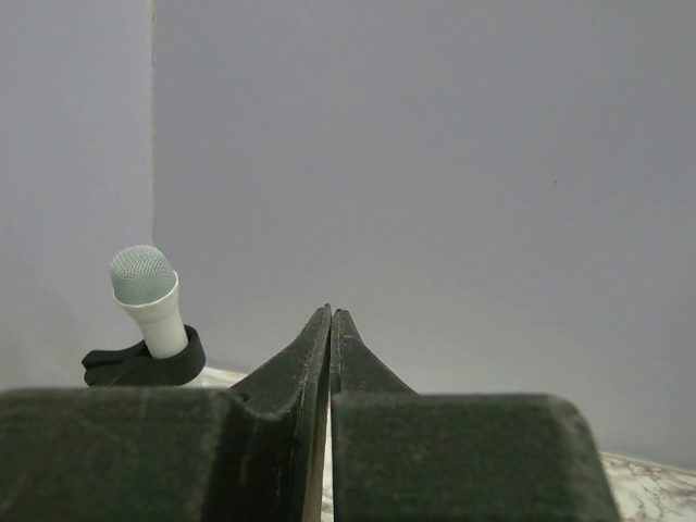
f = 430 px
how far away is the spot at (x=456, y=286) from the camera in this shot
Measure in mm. approximately 696 mm
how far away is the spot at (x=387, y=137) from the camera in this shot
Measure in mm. approximately 583 mm
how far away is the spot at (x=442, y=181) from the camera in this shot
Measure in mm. approximately 609 mm
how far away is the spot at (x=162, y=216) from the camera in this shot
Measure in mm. approximately 661 mm
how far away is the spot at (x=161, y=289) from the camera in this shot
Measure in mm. approximately 344 mm
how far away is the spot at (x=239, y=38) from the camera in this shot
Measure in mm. approximately 533 mm
